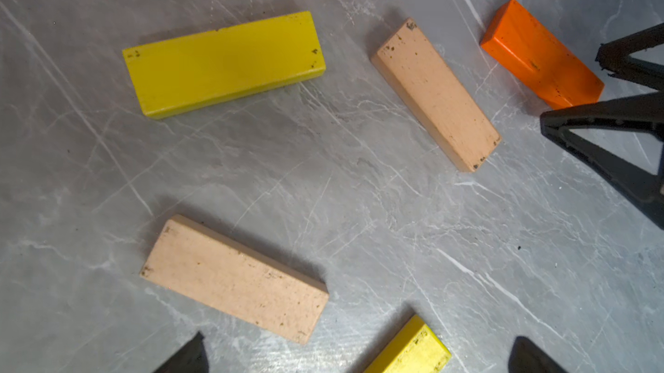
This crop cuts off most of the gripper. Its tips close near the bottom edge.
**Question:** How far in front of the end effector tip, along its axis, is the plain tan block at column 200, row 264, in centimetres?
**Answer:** 5.8 cm

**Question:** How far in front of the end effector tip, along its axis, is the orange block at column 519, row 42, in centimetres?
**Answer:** 14.5 cm

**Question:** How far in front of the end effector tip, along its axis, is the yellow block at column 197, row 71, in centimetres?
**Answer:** 9.3 cm

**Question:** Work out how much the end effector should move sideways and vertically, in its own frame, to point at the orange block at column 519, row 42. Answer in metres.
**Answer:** Right by 0.099 m / up by 0.073 m

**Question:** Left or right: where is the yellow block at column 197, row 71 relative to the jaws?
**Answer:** Left

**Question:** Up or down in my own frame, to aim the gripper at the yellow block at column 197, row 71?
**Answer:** Up

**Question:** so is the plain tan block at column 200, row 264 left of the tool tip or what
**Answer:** Yep

